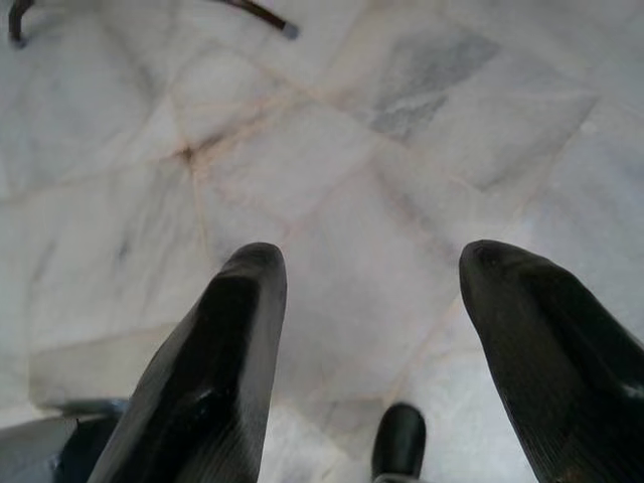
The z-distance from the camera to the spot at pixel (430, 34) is 0.787 meters.
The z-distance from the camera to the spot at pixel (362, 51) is 0.792 meters.
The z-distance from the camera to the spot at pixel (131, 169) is 0.816 meters.
